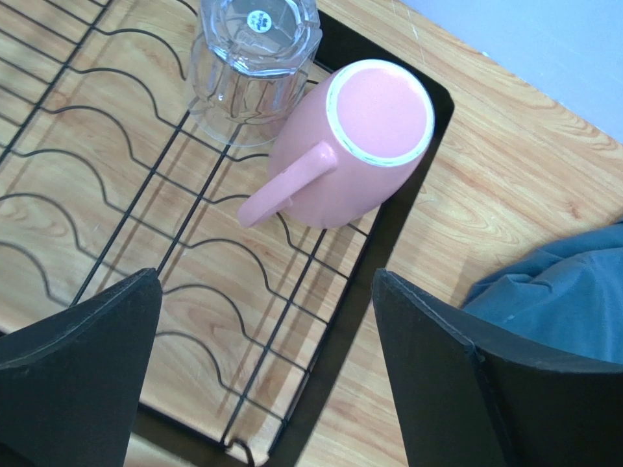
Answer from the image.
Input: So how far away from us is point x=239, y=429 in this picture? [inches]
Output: Maybe 11.6 in.
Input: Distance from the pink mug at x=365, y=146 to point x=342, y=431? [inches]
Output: Somewhere around 8.6 in.
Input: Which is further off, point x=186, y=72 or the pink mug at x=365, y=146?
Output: The more distant is point x=186, y=72.
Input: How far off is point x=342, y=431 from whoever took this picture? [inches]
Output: I'd estimate 12.4 in.
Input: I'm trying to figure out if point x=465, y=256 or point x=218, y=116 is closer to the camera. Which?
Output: Going with point x=218, y=116.
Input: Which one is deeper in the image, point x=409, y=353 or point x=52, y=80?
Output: Point x=52, y=80, it's more distant.
